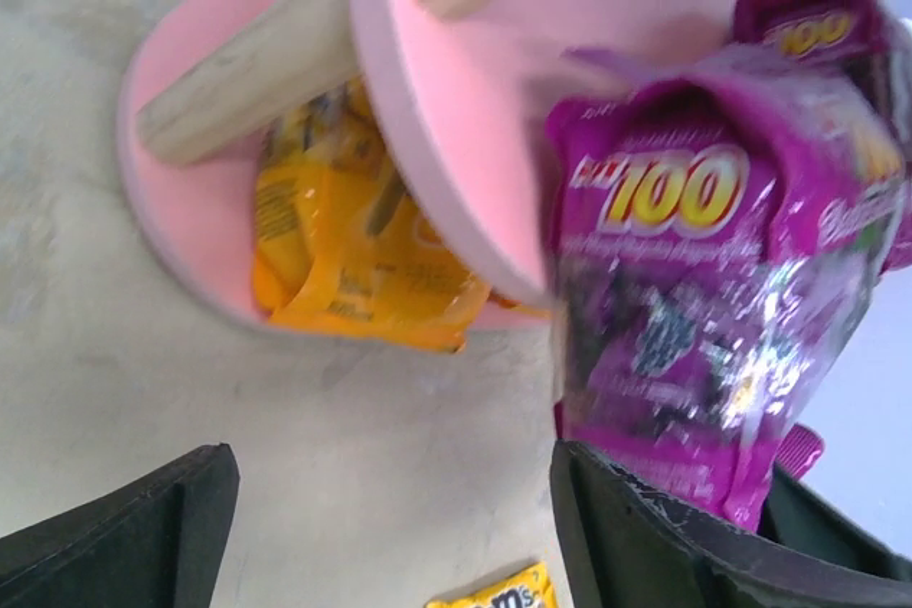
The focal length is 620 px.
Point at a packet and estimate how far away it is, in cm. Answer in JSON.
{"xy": [734, 198], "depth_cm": 15.1}
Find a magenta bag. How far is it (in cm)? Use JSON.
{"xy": [843, 35], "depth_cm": 27.8}
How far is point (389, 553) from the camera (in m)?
0.40
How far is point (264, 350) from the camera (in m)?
0.34
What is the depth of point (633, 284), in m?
0.16
